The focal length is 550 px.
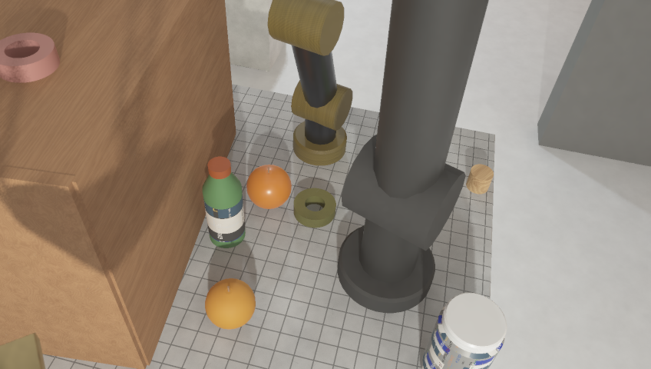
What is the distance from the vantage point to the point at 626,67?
165.8 centimetres

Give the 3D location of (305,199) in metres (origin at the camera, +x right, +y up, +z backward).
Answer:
(-0.032, -0.024, -0.867)

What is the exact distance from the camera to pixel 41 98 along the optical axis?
0.514m

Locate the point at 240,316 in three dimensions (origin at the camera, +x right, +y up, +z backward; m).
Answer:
(-0.108, -0.167, -0.693)

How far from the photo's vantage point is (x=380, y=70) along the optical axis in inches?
86.60

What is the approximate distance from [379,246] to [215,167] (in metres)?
0.239

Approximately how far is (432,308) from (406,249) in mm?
124

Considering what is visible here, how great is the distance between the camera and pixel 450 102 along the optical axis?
20.30 inches

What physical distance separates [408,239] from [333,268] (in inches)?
7.46

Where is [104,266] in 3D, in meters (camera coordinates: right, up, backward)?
(-0.213, -0.079, -0.525)

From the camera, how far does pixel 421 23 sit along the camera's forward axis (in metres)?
0.446

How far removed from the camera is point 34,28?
0.593 metres

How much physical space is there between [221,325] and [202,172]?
23.1cm

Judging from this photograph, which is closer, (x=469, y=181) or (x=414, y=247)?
(x=414, y=247)

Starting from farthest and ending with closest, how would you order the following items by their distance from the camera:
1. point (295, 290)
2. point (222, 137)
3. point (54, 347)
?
point (222, 137), point (295, 290), point (54, 347)

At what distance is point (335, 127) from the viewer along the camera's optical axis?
88.8 cm

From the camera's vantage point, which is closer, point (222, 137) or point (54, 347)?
point (54, 347)

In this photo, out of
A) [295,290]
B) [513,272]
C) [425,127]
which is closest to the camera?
[425,127]

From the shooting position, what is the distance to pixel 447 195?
617 mm

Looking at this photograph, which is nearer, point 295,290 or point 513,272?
point 295,290

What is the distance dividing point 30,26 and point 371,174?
1.342ft

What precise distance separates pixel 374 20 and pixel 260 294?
1942mm

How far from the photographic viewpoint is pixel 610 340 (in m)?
1.424
